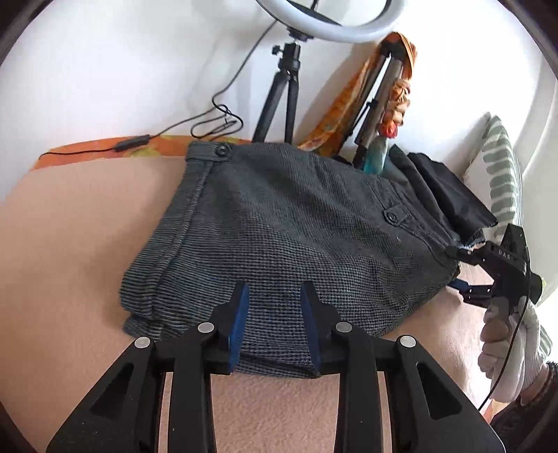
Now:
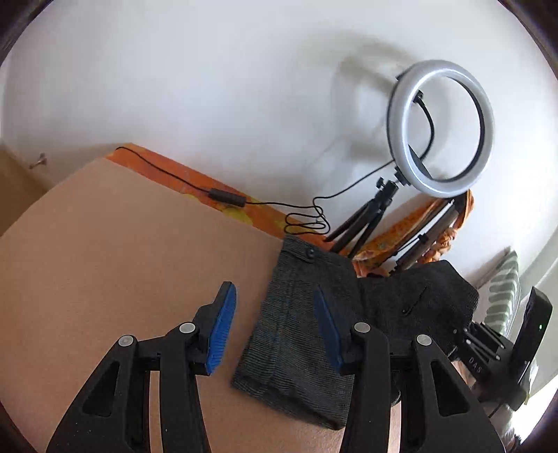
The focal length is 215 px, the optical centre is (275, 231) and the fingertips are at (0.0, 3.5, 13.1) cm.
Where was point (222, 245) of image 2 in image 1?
[124, 185]
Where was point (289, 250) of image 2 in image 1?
[194, 155]
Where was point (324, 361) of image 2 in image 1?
[259, 274]
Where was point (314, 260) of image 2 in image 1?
[230, 157]
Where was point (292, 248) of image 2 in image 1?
[198, 152]
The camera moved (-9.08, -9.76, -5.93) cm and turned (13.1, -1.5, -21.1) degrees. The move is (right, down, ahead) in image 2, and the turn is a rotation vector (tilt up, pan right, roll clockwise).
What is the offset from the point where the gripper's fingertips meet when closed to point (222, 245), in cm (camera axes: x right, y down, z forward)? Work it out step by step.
In image 1: (124, 185)
Lens distortion: too large to triangulate
Estimated depth ≈ 31.2 cm
Right of the camera ≈ -7.8 cm
Down from the camera ≈ 2.2 cm
From the fingertips = (right, down, depth) − fingertips = (-7.8, 2.2, 31.2) − (0.0, 3.5, 13.1) = (-7.8, -1.3, 18.1) cm
Between the fingers? no
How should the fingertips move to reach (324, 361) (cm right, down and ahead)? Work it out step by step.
In image 1: (259, 274)
Lens distortion: too large to triangulate
Estimated depth ≈ 22.2 cm
Right of the camera ≈ 6.0 cm
Down from the camera ≈ 16.0 cm
From the fingertips = (right, down, depth) − fingertips = (6.0, 16.0, 22.2) − (0.0, 3.5, 13.1) = (6.0, 12.5, 9.1) cm
Between the fingers? no
